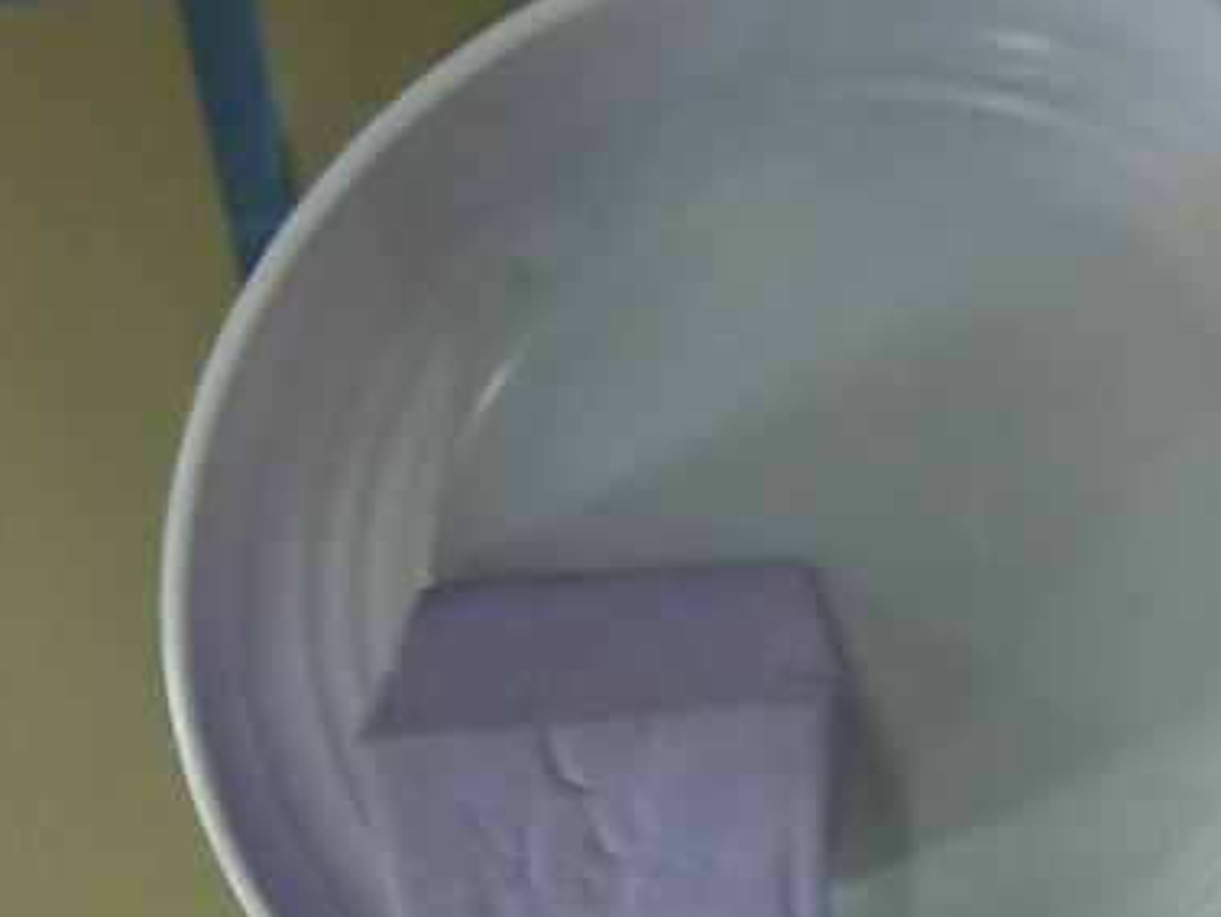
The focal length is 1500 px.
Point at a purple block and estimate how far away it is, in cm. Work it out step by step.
Pixel: (597, 753)
Endpoints: (389, 875), (828, 844)
Apparent size = √((828 - 389)² + (875 - 844)²) = 440 px
Physical size ≈ 5.3 cm
Distance = focal length × physical size / apparent size = 1500 × 5.3 / 440 = 18.1 cm
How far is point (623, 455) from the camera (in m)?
0.22
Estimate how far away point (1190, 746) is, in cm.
24.9
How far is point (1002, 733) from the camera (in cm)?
24.6
